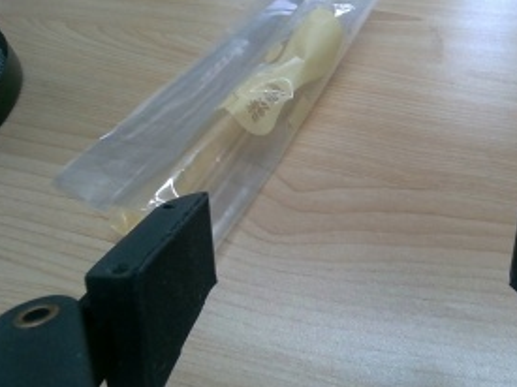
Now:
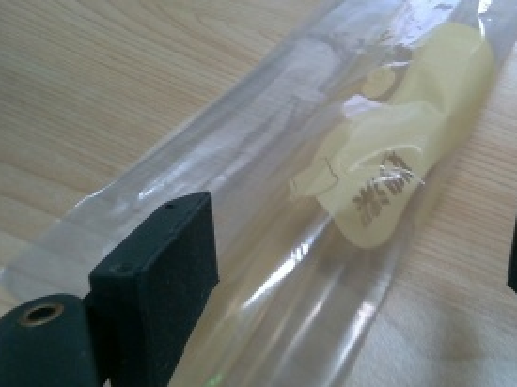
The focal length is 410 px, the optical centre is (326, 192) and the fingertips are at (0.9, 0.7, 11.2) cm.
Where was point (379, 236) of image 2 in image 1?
[265, 127]
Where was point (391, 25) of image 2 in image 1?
[288, 20]
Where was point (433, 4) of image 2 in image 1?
[311, 2]
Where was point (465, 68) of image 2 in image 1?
[318, 32]
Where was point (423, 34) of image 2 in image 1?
[301, 20]
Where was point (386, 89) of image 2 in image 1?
[277, 55]
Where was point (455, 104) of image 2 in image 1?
[312, 53]
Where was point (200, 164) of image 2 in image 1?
[166, 114]
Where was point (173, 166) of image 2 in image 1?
[150, 118]
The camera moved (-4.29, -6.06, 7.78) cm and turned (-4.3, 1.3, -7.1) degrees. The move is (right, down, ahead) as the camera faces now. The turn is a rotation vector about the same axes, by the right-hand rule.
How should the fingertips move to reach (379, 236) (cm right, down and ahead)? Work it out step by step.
Same point in image 1: (265, 127)
Lens distortion: small
With the camera's turn undone = (265, 127) rotated by (4.3, -1.3, 7.1) degrees = (265, 87)
Disparity in y = 87 - 236 = -149 px
Pixels from centre = 87 - 192 = -105 px
Depth = (focal length * move down - pixels from centre * move ahead) / disparity = (410 * (-6.06) - (-105) * 7.78) / (-149) = (-2484.6 - (-816.9)) / (-149) = -1667.7 / (-149) = 11.2 cm
Right of the camera = (x - centre x) * depth / focal length = (379 - 326) * 11.2 / 410 = 1.4 cm
Down from the camera = (y - centre y) * depth / focal length = (236 - 192) * 11.2 / 410 = 1.2 cm
From the fingertips = (right, down, depth) - fingertips = (1.4, 1.2, 11.2) - (0.9, 0.7, 11.2) = (0.5, 0.5, 0.0) cm
Between the fingers? yes
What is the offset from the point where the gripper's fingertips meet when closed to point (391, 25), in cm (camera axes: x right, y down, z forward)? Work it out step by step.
Same point in image 1: (288, 20)
Lens distortion: small
With the camera's turn undone = (288, 20) rotated by (4.3, -1.3, 7.1) degrees = (301, -22)
Disparity in x = 301 - 391 = -90 px
Pixels from centre = 301 - 326 = -25 px
Depth = (focal length * move right - pixels from centre * move ahead) / disparity = (410 * (-4.29) - (-25) * 7.78) / (-90) = (-1758.9 - (-194.5)) / (-90) = -1564.4 / (-90) = 17.4 cm
Right of the camera = (x - centre x) * depth / focal length = (391 - 326) * 17.4 / 410 = 2.8 cm
Down from the camera = (y - centre y) * depth / focal length = (25 - 192) * 17.4 / 410 = -7.1 cm
From the fingertips = (right, down, depth) - fingertips = (2.8, -7.1, 17.4) - (0.9, 0.7, 11.2) = (1.9, -7.8, 6.2) cm
Between the fingers? no
